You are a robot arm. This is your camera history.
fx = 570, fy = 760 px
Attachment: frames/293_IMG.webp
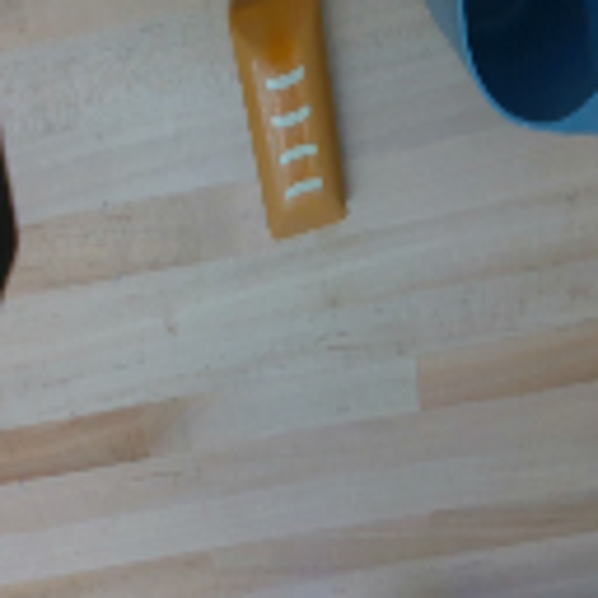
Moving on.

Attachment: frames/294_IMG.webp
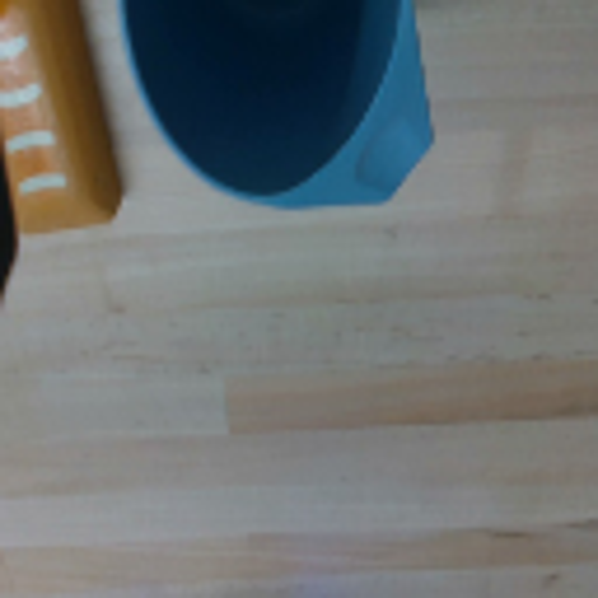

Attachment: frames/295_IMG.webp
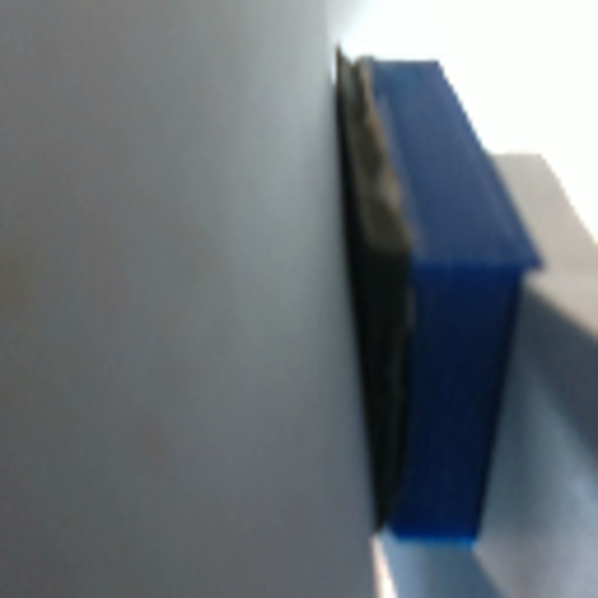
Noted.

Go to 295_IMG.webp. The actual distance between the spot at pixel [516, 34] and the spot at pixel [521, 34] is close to 0.4cm.
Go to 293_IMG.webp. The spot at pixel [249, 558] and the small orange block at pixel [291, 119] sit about 27.6cm from each other.
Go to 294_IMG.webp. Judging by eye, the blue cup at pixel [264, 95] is 21.2cm from the camera.
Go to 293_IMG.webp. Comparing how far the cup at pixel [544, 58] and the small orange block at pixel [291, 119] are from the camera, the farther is the small orange block.
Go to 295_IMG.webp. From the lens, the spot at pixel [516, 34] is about 56.6cm away.
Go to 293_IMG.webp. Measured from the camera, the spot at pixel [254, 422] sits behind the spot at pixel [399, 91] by 8.5cm.
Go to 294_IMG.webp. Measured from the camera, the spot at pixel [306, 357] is 33.7cm away.
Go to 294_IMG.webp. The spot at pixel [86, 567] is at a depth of 42.0cm.
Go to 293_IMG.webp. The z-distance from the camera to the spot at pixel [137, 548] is 45.8cm.
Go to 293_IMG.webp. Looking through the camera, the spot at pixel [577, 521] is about 44.9cm away.
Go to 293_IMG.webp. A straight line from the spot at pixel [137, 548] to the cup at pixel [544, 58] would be 38.4cm long.
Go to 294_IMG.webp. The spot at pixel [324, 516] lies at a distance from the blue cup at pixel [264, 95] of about 25.2cm.
